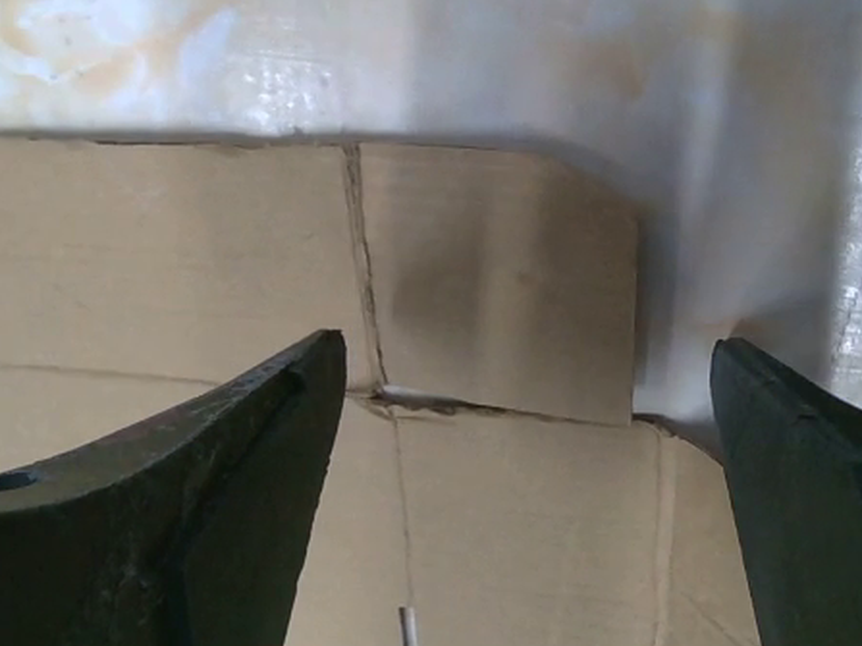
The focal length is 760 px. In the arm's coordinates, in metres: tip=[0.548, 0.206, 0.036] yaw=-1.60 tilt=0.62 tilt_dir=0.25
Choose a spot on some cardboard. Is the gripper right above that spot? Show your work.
Cardboard: pixel (552, 537)
Going straight down, the gripper lands at: (530, 329)
Error right in the picture ≈ 0.006 m
Error up in the picture ≈ -0.054 m
Picture right, in the arm's axes = (cos(yaw), sin(yaw)) = (cos(-1.60), sin(-1.60)) = (-0.029, -1.000)
Picture up, in the arm's axes = (-sin(yaw), cos(yaw)) = (1.000, -0.029)
Move = error right × picture right + error up × picture up = 0.006 × (-0.029, -1.000) + (-0.054) × (1.000, -0.029) = (-0.054, -0.004) m
New position = tip + move = (0.548, 0.206) + (-0.054, -0.004) = (0.494, 0.202) m
Length of the move = √((-0.054)² + (-0.004)²) = 0.054 m
Lined up (within 0.02 m)? 0.054 ≥ 0.02, so no
